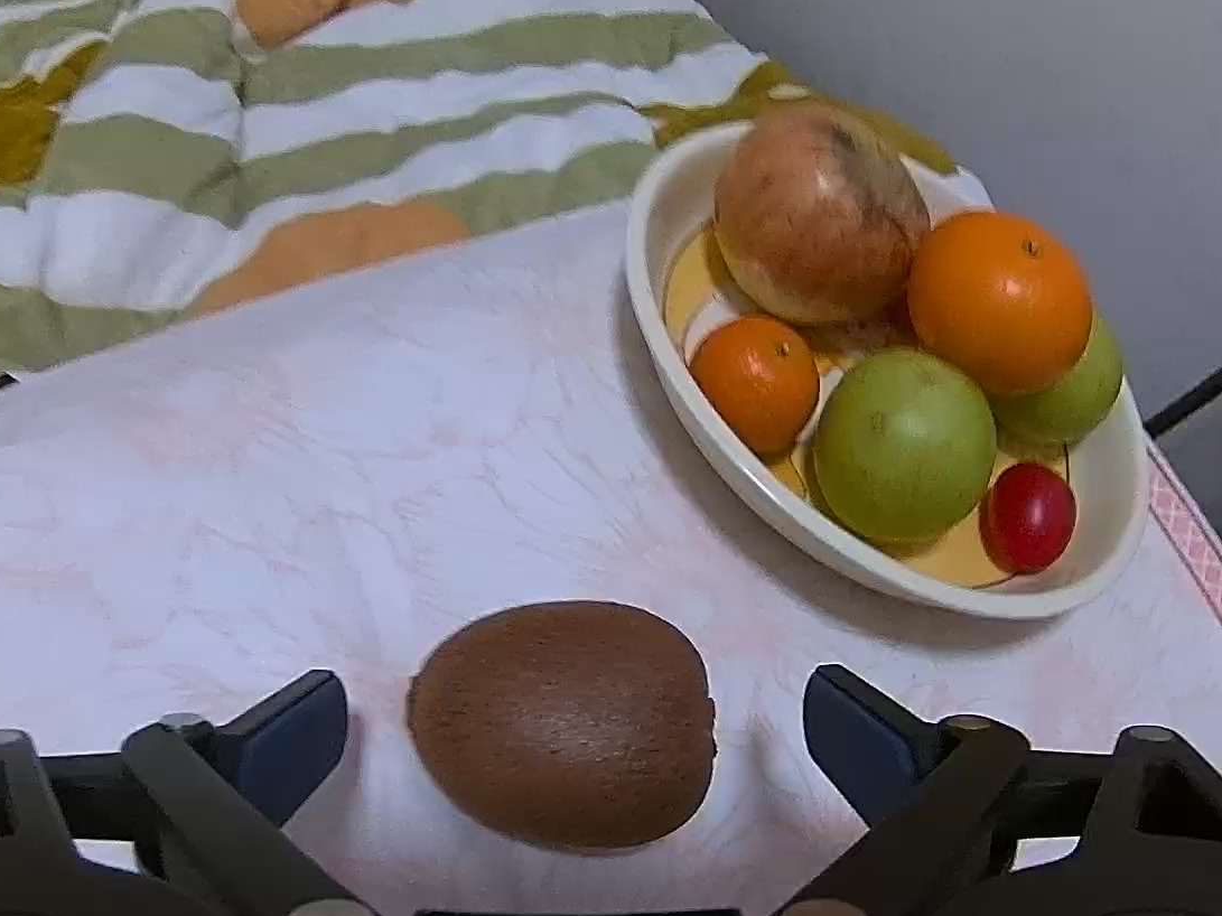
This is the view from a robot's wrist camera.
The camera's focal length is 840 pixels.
If this photo were turned upside down, would the orange at (998, 295) show up to the right or left of the brown kiwi?
left
To touch the orange at (998, 295) and then the brown kiwi, should the gripper travel to the left or right?
left
